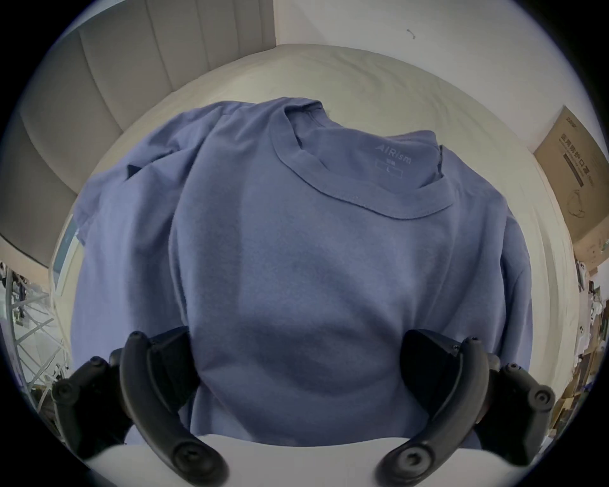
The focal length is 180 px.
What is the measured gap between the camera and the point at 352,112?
0.171 metres

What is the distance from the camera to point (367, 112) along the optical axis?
173mm

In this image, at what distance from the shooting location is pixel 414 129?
16.6 cm

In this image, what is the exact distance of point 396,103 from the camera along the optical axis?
192 mm

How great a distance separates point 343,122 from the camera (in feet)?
0.528

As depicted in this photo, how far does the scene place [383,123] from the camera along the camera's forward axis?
6.46 inches

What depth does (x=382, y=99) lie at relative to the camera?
19.3 centimetres

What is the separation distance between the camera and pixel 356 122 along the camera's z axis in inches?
6.37

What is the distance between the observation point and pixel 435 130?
0.172 metres
